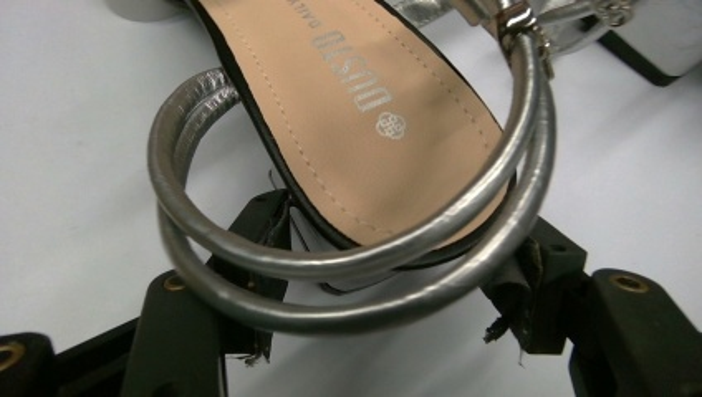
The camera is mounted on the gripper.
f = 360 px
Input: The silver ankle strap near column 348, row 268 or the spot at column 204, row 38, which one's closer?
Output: silver ankle strap near column 348, row 268
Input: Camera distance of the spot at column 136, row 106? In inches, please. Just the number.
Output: 5.6
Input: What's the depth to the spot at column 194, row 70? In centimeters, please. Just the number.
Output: 14.9
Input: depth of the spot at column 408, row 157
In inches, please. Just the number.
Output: 3.1
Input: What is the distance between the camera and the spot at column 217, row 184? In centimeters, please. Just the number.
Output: 13.2
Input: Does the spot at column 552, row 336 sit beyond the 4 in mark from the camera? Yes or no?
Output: no
